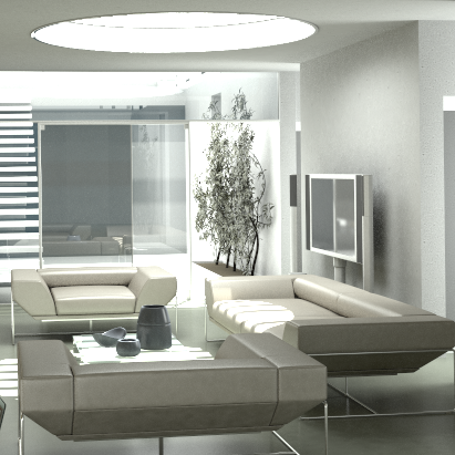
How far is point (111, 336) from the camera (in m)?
7.33
